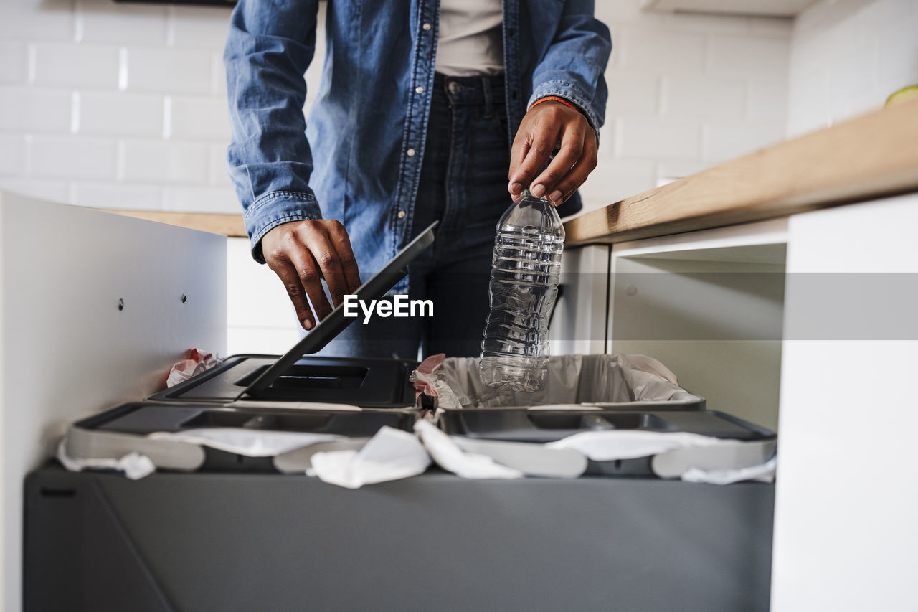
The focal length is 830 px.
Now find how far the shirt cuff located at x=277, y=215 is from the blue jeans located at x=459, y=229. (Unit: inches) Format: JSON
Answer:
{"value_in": 10.6}
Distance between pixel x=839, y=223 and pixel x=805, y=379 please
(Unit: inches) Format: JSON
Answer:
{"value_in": 3.6}
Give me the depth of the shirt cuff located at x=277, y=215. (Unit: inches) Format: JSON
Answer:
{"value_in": 29.4}
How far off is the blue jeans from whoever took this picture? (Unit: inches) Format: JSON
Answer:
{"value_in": 37.8}
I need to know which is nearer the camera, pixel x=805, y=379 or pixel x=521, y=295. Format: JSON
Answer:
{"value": "pixel x=805, y=379"}
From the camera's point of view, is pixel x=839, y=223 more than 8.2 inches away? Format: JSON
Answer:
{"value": true}
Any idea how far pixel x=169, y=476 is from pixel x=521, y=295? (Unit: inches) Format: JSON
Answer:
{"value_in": 26.2}
